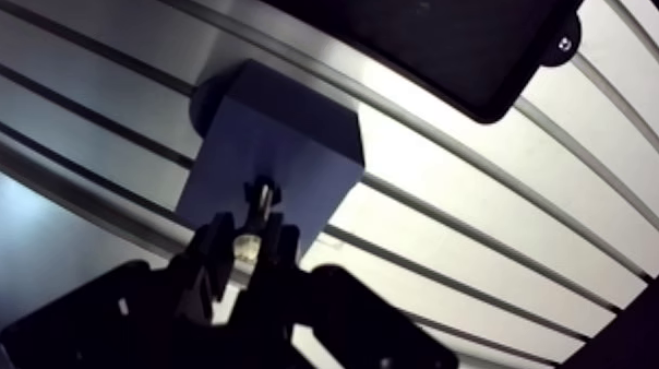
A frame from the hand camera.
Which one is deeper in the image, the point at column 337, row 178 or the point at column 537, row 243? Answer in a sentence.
When the point at column 537, row 243 and the point at column 337, row 178 are compared by camera distance, the farther is the point at column 537, row 243.
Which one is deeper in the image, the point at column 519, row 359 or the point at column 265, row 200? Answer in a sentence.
When the point at column 265, row 200 and the point at column 519, row 359 are compared by camera distance, the farther is the point at column 519, row 359.
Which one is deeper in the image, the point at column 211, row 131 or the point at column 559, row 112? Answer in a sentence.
When the point at column 559, row 112 and the point at column 211, row 131 are compared by camera distance, the farther is the point at column 559, row 112.
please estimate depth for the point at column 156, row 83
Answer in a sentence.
Looking through the camera, the point at column 156, row 83 is about 24.7 cm away.
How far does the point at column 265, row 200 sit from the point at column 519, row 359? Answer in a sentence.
The real-world distance between the point at column 519, row 359 and the point at column 265, row 200 is approximately 36.4 cm.
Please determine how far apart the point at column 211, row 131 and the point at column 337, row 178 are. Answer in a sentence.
From the point at column 211, row 131 to the point at column 337, row 178 it is 6.4 cm.
